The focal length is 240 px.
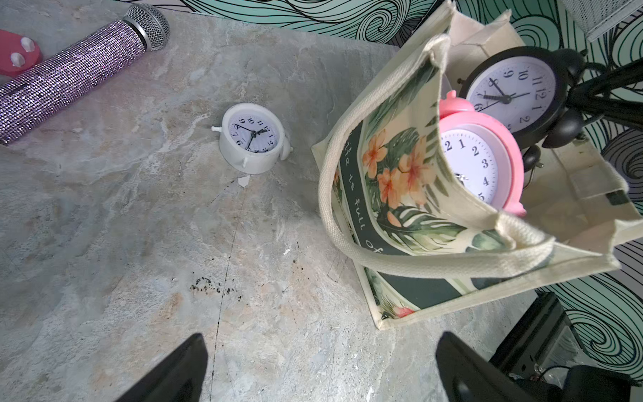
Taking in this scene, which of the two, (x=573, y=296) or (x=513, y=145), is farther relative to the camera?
(x=573, y=296)

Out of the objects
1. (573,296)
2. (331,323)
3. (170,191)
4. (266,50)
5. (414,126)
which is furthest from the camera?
(573,296)

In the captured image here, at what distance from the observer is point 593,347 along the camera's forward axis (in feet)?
1.752

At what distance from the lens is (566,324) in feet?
1.786

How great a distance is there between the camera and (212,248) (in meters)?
0.291

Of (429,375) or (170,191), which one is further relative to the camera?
(429,375)

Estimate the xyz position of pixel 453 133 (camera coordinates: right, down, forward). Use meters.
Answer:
(0.119, -0.057, 0.216)

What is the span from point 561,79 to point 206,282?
0.409 m

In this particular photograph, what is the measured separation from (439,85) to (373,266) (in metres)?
0.153

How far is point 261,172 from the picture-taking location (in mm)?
357

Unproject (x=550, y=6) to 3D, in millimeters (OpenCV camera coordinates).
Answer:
(462, -368, 485)

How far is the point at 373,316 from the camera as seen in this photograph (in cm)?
34.6

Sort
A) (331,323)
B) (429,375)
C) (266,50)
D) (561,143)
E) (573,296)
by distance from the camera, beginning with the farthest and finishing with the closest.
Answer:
(573,296) > (266,50) > (429,375) > (331,323) > (561,143)

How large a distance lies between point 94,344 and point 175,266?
88 millimetres

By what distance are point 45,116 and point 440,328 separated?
1.908ft

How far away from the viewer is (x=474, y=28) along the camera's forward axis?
0.799ft

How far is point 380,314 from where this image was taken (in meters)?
0.348

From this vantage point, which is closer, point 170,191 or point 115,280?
point 115,280

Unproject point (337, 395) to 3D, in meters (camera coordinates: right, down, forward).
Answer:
(0.019, 0.224, 0.290)

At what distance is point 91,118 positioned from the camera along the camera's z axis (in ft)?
0.944

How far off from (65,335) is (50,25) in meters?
0.365

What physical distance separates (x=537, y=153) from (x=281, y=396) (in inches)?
15.32

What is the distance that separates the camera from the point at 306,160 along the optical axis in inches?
15.82
